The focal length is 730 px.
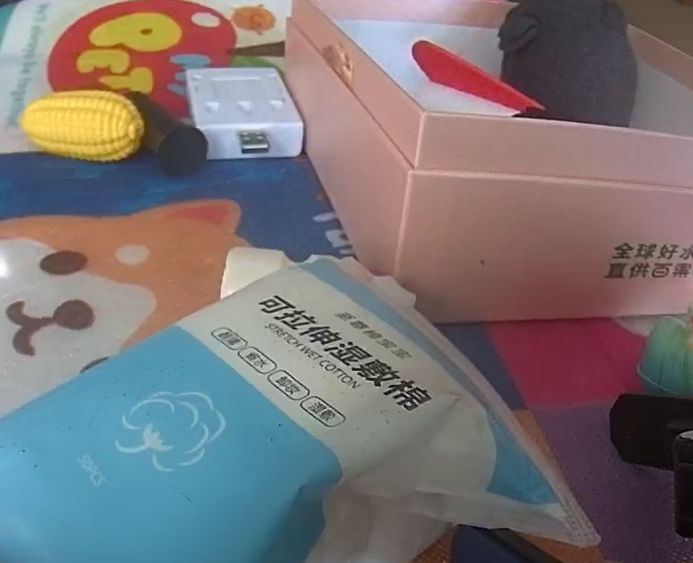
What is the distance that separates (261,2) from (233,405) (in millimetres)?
389

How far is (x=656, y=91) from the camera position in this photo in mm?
364

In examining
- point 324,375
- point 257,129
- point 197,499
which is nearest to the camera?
point 197,499

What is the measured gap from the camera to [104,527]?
0.099 m

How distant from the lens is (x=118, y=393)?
119 mm

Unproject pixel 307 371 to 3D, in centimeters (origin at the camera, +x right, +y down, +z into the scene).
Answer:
(-0.7, 1.6, 12.5)

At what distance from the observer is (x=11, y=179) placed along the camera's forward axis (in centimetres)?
29.0

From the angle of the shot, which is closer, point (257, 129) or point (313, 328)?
point (313, 328)

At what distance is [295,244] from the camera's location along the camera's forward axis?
0.858 feet

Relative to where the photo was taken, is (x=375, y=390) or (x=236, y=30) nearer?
(x=375, y=390)

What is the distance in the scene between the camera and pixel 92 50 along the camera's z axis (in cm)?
39.3

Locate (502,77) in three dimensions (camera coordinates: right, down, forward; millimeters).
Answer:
(81, -103, 352)

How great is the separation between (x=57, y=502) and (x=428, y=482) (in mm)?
61

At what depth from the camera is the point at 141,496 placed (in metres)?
0.103

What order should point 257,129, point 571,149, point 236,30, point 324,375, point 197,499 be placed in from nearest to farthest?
point 197,499 → point 324,375 → point 571,149 → point 257,129 → point 236,30

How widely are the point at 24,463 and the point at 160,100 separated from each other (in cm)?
29.2

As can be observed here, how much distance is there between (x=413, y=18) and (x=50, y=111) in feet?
0.623

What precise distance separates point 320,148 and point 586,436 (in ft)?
0.543

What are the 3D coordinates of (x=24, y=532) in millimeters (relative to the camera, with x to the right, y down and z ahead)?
(-49, 39, 100)

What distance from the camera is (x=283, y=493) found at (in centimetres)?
10.4

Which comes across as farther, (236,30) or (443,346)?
(236,30)

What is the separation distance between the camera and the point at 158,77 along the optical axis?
38.4 cm

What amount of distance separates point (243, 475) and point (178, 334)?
38mm
